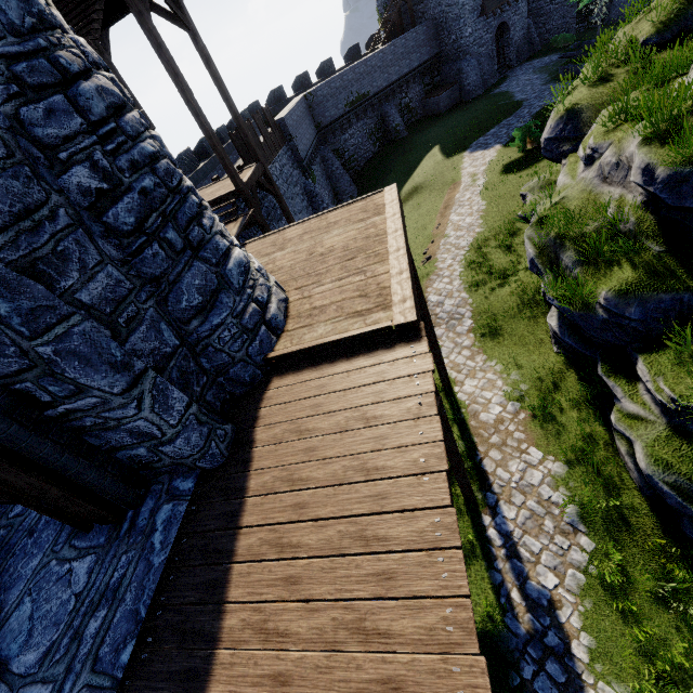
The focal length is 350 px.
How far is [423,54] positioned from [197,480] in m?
41.3

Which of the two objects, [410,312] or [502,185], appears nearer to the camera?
[410,312]

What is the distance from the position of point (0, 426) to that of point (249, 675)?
9.96 ft

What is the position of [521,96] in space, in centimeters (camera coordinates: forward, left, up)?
(2692, -1359, 1939)

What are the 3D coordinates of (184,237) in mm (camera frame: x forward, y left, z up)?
(4766, 2226, 1497)

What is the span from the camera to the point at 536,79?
2902 centimetres

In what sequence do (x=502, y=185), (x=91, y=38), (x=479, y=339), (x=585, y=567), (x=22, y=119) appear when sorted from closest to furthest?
(x=22, y=119) → (x=585, y=567) → (x=91, y=38) → (x=479, y=339) → (x=502, y=185)

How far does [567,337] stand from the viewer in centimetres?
885

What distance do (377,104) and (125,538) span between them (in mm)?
37066

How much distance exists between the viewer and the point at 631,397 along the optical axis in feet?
21.7

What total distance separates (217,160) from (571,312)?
2037 cm

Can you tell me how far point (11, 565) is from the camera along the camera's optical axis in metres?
4.35

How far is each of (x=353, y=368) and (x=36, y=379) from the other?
3.28 meters

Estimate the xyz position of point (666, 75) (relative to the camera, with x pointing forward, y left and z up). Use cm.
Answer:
(845, -780, 661)

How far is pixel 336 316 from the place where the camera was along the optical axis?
5348 mm

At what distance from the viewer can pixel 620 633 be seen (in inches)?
236

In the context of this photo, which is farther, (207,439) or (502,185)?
(502,185)

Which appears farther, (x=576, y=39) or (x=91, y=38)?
(x=576, y=39)

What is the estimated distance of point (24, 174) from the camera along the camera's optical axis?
3.15m

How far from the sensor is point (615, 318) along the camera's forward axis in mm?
6914

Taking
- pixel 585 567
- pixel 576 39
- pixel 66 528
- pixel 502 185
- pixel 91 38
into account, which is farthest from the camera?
pixel 576 39

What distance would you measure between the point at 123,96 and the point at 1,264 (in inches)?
113

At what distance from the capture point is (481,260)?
563 inches
